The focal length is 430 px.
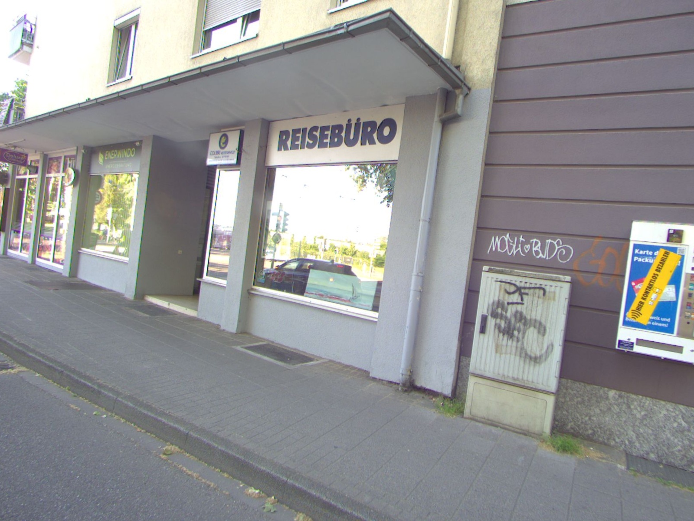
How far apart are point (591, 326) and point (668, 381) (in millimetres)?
696

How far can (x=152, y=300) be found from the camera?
8.66 m

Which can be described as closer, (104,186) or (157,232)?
(157,232)

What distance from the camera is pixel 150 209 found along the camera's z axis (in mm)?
8844

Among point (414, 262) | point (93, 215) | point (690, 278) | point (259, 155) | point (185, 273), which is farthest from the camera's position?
point (93, 215)

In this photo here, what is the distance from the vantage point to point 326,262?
10590 millimetres

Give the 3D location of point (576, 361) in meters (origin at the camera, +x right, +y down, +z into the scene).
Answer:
(2.08, 0.88, 3.71)

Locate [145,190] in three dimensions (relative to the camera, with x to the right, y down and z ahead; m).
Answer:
(-3.95, -1.32, 8.79)

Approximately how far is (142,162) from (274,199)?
3.72 m

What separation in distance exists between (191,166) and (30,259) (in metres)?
7.29

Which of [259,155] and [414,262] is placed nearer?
[414,262]

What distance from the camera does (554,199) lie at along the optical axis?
3922 millimetres

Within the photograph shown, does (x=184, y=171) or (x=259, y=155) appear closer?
(x=259, y=155)

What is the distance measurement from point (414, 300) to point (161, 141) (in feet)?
22.3

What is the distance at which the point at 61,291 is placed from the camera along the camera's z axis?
9.09 metres

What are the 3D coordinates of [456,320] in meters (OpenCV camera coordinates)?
(1.12, 0.59, 4.26)

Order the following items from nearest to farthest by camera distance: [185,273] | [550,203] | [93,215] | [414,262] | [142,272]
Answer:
[550,203] < [414,262] < [142,272] < [185,273] < [93,215]

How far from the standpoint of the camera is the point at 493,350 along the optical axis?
12.4 ft

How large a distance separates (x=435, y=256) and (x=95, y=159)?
32.1 ft

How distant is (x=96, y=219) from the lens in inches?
450

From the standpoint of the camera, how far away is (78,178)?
11088 millimetres

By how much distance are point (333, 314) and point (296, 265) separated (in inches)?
143

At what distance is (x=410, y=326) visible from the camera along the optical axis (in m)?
4.45
